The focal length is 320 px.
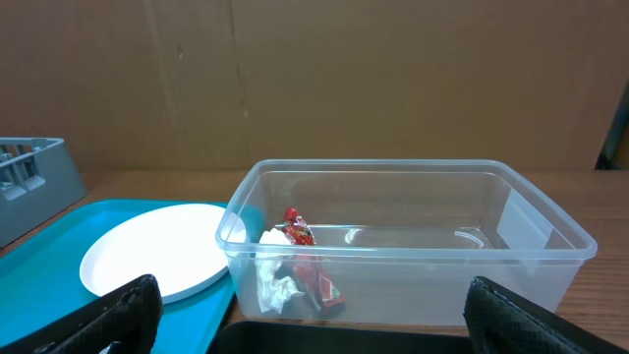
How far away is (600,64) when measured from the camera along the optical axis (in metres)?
0.509

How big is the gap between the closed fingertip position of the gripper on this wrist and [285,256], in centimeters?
17.1

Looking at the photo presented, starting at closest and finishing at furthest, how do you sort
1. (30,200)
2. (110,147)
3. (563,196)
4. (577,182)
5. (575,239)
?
(575,239), (30,200), (563,196), (577,182), (110,147)

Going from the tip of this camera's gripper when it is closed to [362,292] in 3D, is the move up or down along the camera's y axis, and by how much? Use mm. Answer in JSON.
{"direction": "down", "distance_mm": 67}

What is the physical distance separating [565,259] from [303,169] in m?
0.278

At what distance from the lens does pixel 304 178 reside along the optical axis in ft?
1.377

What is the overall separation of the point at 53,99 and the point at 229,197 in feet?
1.339

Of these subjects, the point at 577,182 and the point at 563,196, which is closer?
the point at 563,196

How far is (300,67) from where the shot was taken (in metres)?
0.548

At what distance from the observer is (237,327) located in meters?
0.254

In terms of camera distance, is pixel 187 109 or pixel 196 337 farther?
pixel 187 109

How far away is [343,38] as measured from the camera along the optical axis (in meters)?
0.523

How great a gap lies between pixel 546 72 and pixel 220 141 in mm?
583

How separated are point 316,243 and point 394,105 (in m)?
0.295

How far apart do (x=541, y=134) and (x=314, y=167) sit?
440mm

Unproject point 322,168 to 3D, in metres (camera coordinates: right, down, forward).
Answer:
(0.014, -0.009, 0.413)

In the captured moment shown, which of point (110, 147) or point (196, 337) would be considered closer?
point (196, 337)

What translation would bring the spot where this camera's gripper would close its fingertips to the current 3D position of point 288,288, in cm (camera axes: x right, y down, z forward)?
(-2.1, 6.6, 19.1)

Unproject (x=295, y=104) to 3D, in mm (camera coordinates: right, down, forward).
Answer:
(-29, -129, 578)

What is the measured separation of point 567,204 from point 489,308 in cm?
52.5

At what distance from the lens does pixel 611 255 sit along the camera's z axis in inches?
14.62

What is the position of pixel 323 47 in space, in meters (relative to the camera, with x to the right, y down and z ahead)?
(0.020, -0.214, 0.531)

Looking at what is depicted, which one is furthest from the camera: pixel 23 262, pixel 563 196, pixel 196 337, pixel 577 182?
pixel 577 182

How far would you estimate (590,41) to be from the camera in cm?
49.6

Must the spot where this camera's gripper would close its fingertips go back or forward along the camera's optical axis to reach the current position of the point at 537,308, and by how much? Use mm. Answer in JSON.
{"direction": "back", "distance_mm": 24}

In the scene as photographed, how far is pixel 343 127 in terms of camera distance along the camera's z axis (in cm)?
59.0

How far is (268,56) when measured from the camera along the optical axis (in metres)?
0.544
